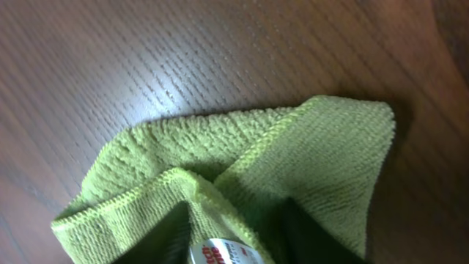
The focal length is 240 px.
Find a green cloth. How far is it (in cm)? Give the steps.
Location: (235, 160)
Edges: (81, 193), (378, 174)
Apparent span = sqrt((378 - 81)^2 + (193 - 174)^2) = 298 px
Real span: about 13.9 cm
Depth = focal length * real span / apparent span = 240 * 13.9 / 298 = 11.2 cm
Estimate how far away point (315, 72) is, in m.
0.096
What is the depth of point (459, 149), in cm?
9.0
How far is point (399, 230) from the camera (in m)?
0.102
